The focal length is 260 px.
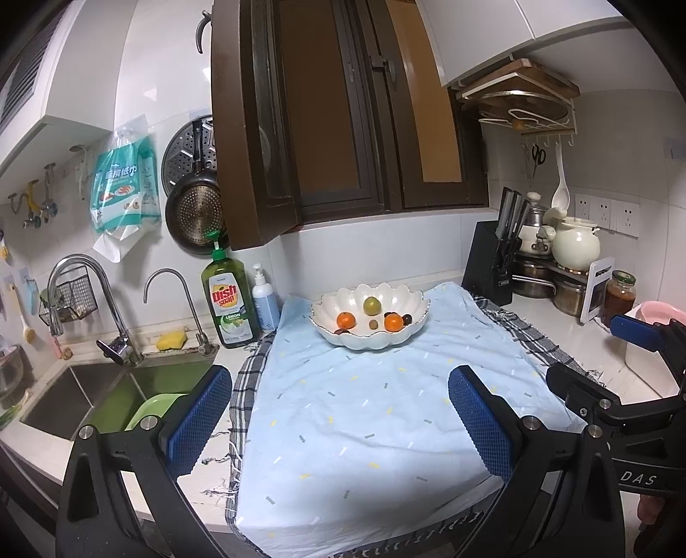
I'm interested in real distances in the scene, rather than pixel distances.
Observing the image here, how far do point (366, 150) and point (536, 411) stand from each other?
843 mm

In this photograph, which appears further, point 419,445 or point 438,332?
point 438,332

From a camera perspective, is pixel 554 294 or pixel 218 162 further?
pixel 554 294

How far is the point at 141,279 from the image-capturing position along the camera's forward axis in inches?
25.15

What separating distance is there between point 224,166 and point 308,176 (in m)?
0.47

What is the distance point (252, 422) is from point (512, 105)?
890 millimetres

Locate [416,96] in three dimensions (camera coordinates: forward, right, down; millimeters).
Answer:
(667, 252, -642)

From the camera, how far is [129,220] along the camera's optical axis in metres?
0.51

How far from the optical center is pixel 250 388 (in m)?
0.47

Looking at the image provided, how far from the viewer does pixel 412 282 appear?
79.4 centimetres

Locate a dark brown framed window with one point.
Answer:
(343,128)

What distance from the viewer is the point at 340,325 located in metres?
0.65

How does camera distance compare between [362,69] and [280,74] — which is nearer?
[280,74]

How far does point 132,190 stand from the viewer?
1.627 ft

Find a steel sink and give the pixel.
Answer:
[86, 394]

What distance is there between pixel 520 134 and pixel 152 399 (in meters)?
1.46

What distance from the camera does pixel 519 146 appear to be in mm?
642

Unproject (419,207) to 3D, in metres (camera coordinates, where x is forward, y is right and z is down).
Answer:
(0.790, 0.257, -0.272)

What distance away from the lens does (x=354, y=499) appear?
246 millimetres
